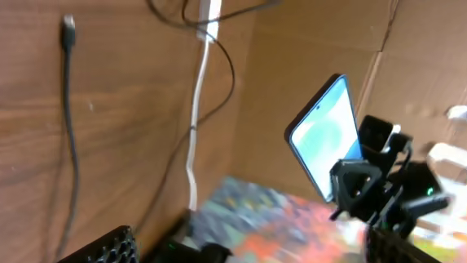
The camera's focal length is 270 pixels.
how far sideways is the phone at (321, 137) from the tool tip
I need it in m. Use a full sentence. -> The side offset from the fingertips to the phone at (321, 137) works out to 0.071 meters to the right.
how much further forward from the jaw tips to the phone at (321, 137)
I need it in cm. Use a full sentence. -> Looking down the gripper's axis, the fingertips are behind the phone at (321, 137) by 15.5 centimeters.
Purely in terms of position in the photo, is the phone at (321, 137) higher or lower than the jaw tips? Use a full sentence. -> The phone at (321, 137) is higher in the photo.
